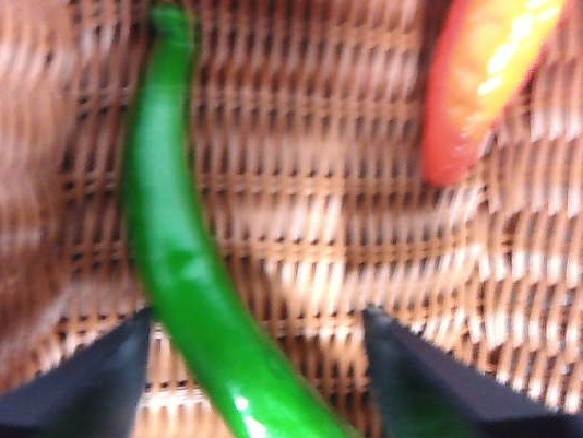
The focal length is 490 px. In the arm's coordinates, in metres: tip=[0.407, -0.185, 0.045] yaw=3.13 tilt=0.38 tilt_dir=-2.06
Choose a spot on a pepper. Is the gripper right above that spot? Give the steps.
Pepper: pixel (187, 287)
Going straight down, the gripper lands at: (257, 321)
Error right in the image ≈ -0.019 m
Error up in the image ≈ 0.010 m
Image right, in the arm's axes = (cos(yaw), sin(yaw)) = (cos(3.13), sin(3.13)) = (-1.000, 0.012)
Image up, in the arm's axes = (-sin(yaw), cos(yaw)) = (-0.012, -1.000)
Move = error right * image right + error up * image up = -0.019 * (-1.000, 0.012) + 0.010 * (-0.012, -1.000) = (0.019, -0.010) m
New position = tip + move = (0.407, -0.185) + (0.019, -0.010) = (0.426, -0.195) m
Distance to move = sqrt(0.019^2 + (-0.010)^2) = 0.021 m
Lined up (within 0.02 m)? 0.021 >= 0.02, so no
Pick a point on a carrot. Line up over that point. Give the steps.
Carrot: pixel (490, 57)
Going straight down, the gripper lands at: (257, 321)
Error right in the image ≈ 0.060 m
Error up in the image ≈ 0.070 m
Image right, in the arm's axes = (cos(yaw), sin(yaw)) = (cos(3.13), sin(3.13)) = (-1.000, 0.012)
Image up, in the arm's axes = (-sin(yaw), cos(yaw)) = (-0.012, -1.000)
Move = error right * image right + error up * image up = 0.060 * (-1.000, 0.012) + 0.070 * (-0.012, -1.000) = (-0.061, -0.069) m
New position = tip + move = (0.407, -0.185) + (-0.061, -0.069) = (0.346, -0.254) m
Distance to move = sqrt((-0.061)^2 + (-0.069)^2) = 0.092 m
Lined up before moving (within 0.02 m)? 0.092 >= 0.02, so no
